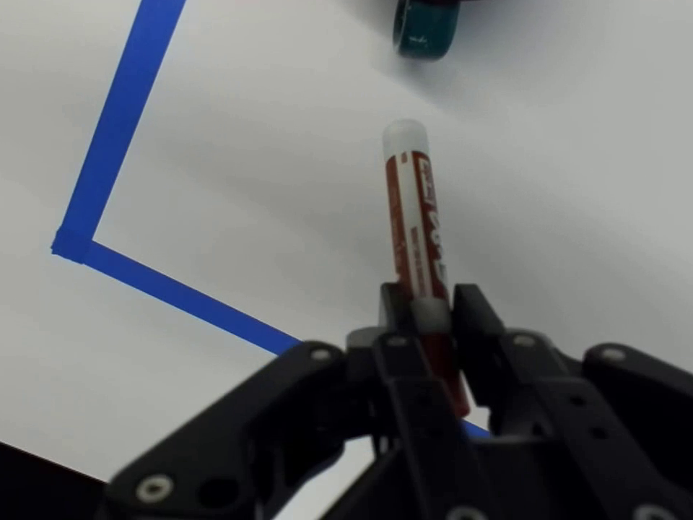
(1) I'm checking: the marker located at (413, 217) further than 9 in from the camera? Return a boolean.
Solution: False
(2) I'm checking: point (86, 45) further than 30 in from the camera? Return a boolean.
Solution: False
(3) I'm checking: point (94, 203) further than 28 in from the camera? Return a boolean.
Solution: False
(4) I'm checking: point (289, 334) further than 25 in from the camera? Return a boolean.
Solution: False
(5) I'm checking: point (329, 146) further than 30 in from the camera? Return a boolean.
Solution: False
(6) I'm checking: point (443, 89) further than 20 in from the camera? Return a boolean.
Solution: False
